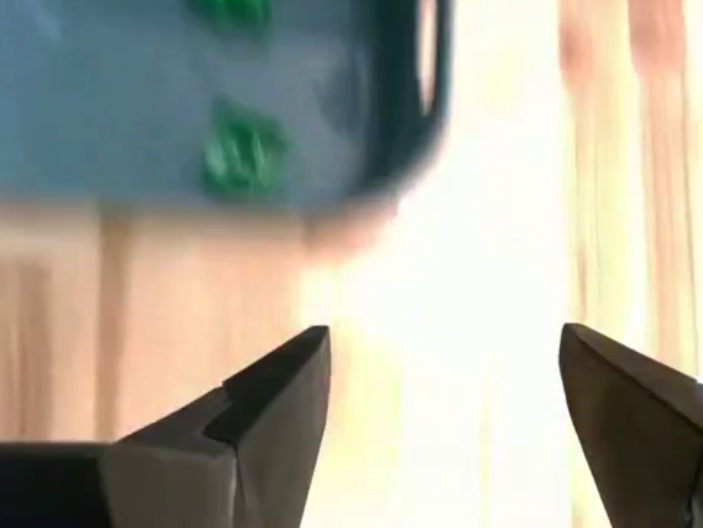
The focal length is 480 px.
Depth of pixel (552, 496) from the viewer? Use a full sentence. Measured from the camera, pixel (552, 496) is 22.7 centimeters away.
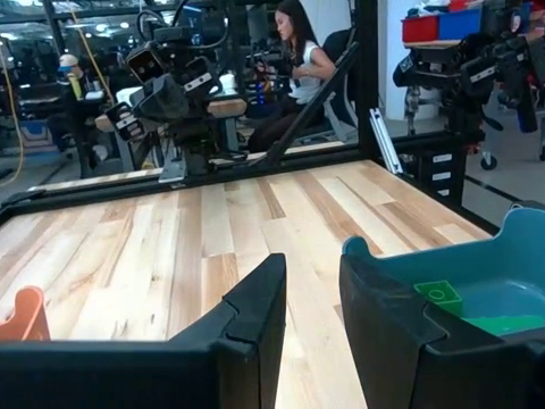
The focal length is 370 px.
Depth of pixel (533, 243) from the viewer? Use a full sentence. Measured from the camera, pixel (533, 243) is 33.4 centimeters away.
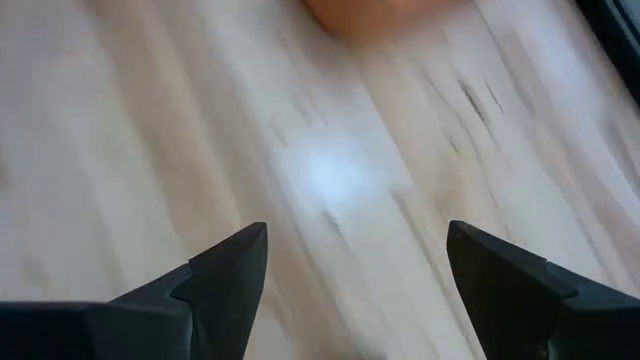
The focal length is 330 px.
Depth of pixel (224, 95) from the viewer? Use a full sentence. Measured from the camera, pixel (224, 95) is 25.1 centimeters away.
